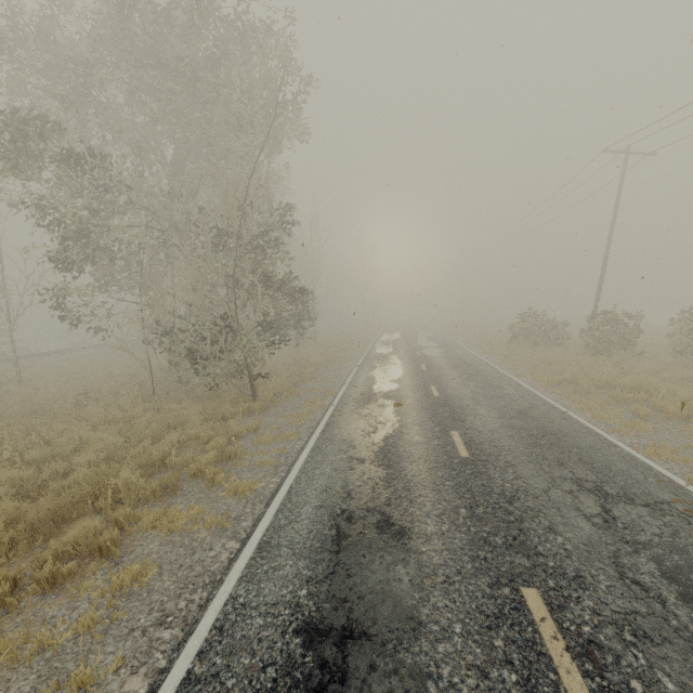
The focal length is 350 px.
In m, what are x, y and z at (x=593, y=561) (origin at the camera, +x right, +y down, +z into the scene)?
(3.11, 2.70, 4.36)

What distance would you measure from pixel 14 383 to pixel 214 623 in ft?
74.5

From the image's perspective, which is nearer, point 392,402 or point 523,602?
point 523,602

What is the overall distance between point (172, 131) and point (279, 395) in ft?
38.9

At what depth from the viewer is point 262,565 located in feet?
15.4

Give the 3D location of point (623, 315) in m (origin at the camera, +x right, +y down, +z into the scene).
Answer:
(14.78, -1.65, 18.52)

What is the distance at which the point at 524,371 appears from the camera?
16906 millimetres

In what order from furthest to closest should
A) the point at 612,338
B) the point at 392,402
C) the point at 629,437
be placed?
the point at 612,338 > the point at 392,402 > the point at 629,437

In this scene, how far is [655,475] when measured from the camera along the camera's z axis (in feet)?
21.3

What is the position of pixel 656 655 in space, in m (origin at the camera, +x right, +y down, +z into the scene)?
(2.86, 2.85, 3.19)

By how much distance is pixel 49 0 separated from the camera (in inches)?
492

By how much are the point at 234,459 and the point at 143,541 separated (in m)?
2.90

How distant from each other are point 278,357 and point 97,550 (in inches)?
749

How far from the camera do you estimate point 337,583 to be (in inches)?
168

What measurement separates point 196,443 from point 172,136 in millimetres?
13153

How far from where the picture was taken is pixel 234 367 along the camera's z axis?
12680mm

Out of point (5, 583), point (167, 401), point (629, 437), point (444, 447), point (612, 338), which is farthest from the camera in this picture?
point (612, 338)

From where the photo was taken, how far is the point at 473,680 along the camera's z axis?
306cm

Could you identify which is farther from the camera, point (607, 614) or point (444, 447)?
point (444, 447)

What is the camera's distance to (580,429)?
350 inches

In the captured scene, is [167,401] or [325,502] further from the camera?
[167,401]

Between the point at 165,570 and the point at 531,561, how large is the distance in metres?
4.99

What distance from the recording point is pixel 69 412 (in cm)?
1305
